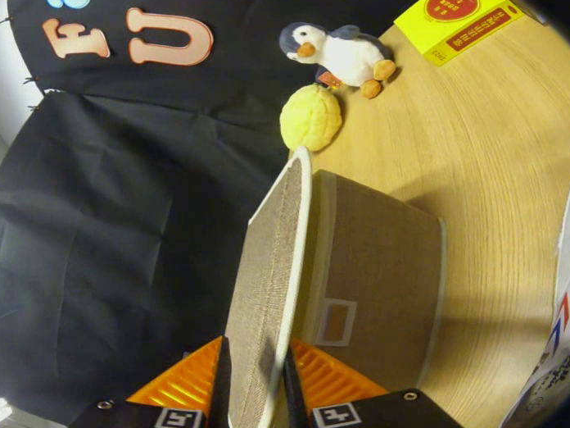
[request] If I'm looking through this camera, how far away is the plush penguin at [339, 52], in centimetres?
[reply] 42.2 cm
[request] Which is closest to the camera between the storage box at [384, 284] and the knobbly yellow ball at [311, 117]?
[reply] the storage box
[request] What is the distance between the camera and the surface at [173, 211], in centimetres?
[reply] 102.8 cm
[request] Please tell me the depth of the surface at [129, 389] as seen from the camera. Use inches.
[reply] 29.7 in
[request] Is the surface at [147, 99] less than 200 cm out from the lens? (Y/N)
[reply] Y
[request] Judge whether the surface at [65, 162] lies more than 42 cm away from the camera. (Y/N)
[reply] Y
